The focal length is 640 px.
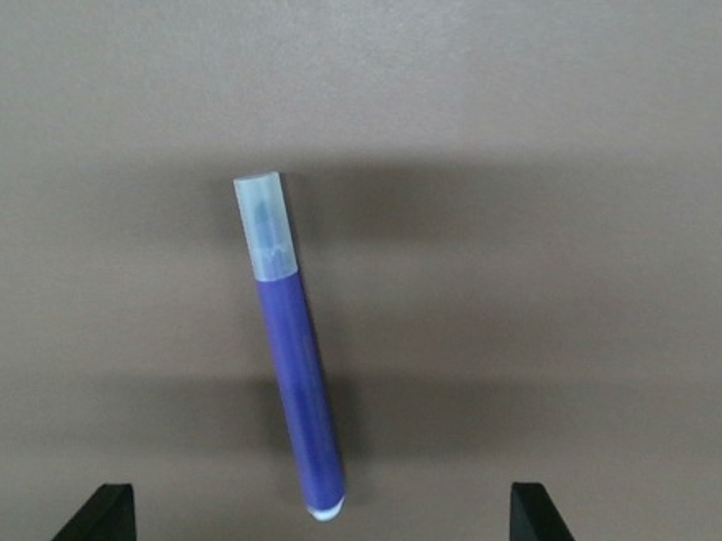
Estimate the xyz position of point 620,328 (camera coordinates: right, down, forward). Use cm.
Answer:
(9.2, 2.0, 22.5)

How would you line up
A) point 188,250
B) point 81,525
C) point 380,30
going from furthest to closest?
point 188,250
point 380,30
point 81,525

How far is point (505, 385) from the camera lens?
0.233 metres

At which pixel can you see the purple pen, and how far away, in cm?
[295, 349], 21.8 cm

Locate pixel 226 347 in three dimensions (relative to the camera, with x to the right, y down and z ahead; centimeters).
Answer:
(-4.9, 2.8, 23.2)

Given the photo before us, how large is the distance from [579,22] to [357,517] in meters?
0.195

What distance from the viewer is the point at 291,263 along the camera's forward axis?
214 millimetres

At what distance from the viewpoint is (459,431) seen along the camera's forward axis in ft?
0.783

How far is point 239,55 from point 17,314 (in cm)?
12.4

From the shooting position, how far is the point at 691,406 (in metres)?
0.233

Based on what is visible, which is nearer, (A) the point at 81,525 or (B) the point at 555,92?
(A) the point at 81,525

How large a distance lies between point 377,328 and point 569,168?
0.086 metres

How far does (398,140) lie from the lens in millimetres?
210

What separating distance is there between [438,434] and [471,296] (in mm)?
55

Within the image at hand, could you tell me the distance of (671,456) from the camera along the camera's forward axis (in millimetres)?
238

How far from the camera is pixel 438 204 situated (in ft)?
0.708

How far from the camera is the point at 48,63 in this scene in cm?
20.7
